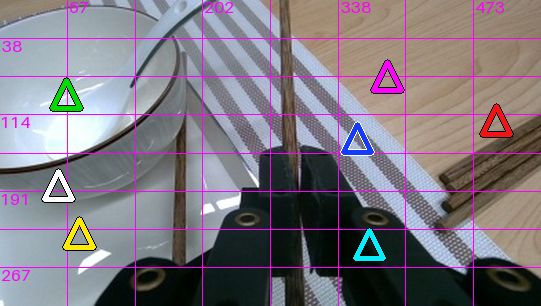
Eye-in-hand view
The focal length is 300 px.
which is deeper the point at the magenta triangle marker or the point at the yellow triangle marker the point at the magenta triangle marker
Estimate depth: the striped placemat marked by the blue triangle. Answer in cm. 21.0 cm
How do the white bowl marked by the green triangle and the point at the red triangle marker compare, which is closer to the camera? the white bowl marked by the green triangle
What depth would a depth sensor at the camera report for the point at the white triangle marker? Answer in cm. 12.1 cm
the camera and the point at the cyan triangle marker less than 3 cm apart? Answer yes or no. no
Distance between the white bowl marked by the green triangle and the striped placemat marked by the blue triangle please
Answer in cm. 19.0 cm
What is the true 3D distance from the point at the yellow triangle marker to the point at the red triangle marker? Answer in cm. 28.9 cm
